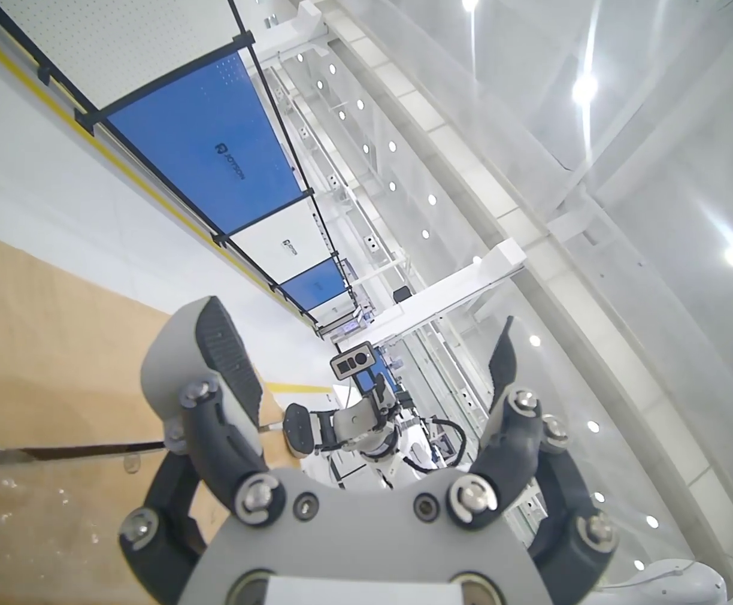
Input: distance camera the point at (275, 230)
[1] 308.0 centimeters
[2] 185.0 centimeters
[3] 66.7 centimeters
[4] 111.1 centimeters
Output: [1]
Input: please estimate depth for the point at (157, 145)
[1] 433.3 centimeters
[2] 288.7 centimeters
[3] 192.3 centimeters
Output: [3]
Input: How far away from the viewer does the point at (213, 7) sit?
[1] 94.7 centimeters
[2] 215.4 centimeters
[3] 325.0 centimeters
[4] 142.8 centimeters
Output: [4]
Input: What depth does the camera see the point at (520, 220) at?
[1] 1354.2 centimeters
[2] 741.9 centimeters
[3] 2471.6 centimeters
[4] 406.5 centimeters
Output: [4]
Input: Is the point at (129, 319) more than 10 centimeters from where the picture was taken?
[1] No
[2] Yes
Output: [2]
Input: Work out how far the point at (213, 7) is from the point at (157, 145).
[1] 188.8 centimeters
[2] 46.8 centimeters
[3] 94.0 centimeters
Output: [3]
